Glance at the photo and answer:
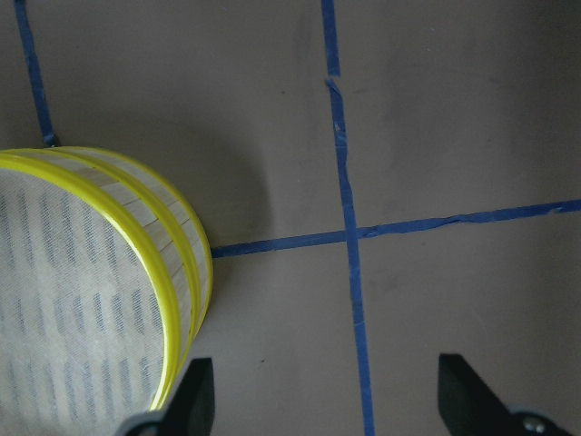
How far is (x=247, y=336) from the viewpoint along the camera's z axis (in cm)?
38.7

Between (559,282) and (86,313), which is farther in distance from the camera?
(559,282)

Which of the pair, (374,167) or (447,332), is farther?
(447,332)

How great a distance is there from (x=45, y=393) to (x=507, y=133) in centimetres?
41.1

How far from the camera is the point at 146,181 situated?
0.322 m

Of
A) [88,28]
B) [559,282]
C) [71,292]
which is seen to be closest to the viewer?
[71,292]

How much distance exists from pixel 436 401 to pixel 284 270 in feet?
0.636

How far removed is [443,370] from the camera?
0.142 m

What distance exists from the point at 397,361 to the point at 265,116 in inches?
9.87

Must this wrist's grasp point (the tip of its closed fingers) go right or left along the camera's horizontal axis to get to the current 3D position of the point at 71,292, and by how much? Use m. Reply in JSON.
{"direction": "left", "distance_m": 0.162}

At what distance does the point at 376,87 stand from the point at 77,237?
0.250 m

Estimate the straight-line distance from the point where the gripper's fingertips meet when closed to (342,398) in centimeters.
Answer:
26.7

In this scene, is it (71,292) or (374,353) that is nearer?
(71,292)

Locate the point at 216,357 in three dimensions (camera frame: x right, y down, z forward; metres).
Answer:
(-0.070, 0.129, 0.391)

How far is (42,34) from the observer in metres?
0.338

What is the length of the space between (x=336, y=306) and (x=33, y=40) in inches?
13.27

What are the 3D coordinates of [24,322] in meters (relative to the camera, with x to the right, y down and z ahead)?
(-0.186, 0.072, 0.292)

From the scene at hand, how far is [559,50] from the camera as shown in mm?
339

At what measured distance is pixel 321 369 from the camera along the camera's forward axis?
393 mm

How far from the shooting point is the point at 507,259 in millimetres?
373

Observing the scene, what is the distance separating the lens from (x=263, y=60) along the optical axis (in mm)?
341

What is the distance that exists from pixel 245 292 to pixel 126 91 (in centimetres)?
19.8

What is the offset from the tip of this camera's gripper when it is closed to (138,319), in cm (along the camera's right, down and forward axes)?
(-11.7, 1.2, 13.0)

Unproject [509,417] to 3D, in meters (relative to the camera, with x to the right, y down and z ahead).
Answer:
(0.056, 0.052, 0.109)

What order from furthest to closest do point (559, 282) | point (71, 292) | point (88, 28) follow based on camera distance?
point (559, 282) > point (88, 28) > point (71, 292)

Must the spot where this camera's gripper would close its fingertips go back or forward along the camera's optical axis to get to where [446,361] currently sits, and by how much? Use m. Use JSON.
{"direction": "back", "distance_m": 0.018}

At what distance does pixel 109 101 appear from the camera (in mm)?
348
